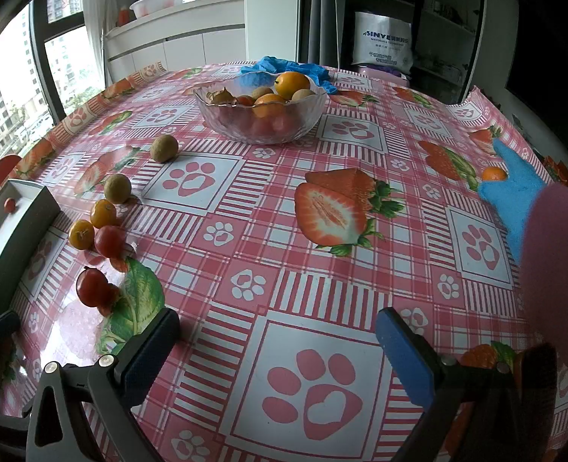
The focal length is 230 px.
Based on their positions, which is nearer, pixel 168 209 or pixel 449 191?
pixel 168 209

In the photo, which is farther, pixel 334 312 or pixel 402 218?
pixel 402 218

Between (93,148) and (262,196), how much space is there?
28.2 centimetres

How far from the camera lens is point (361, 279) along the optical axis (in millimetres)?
125

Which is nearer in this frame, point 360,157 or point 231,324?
point 231,324

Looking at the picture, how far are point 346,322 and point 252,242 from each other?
0.071 metres

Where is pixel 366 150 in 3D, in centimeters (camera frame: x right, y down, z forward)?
(8.1, -7.9, 20.7)

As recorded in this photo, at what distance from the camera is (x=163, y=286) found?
4.68 inches

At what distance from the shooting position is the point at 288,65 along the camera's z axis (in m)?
0.347

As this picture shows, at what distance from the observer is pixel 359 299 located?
4.62 inches

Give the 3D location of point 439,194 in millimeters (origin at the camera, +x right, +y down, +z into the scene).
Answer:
(142, -35, 177)

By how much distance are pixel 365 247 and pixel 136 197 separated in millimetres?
180

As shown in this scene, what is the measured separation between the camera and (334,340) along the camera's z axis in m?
0.104

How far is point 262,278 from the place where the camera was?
0.125 m

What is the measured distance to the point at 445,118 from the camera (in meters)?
0.315

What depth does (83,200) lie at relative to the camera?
6.52 inches

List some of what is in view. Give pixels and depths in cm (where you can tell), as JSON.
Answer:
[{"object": "glass bowl", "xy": [261, 113]}, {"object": "red checked cloth", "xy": [320, 289], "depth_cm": 12.1}, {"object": "small orange", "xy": [494, 174]}]

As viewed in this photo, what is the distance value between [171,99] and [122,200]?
0.856ft
